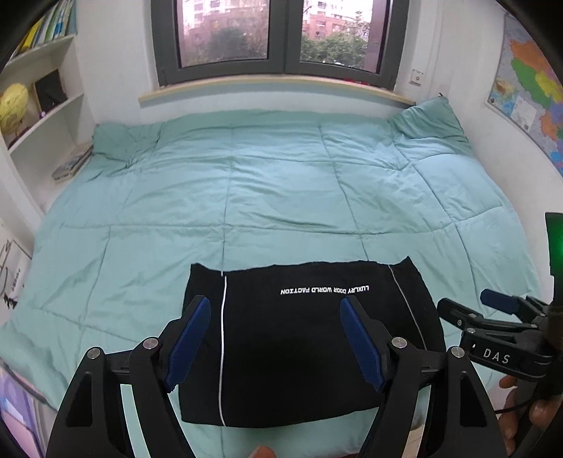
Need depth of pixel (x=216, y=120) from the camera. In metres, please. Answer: 0.86 metres
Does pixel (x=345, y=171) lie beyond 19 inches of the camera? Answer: yes
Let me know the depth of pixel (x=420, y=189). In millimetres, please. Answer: 709 millimetres
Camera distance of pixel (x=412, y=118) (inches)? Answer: 33 inches
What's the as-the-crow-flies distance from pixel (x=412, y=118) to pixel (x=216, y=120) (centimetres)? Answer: 97 centimetres
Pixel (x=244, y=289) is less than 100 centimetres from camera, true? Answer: yes
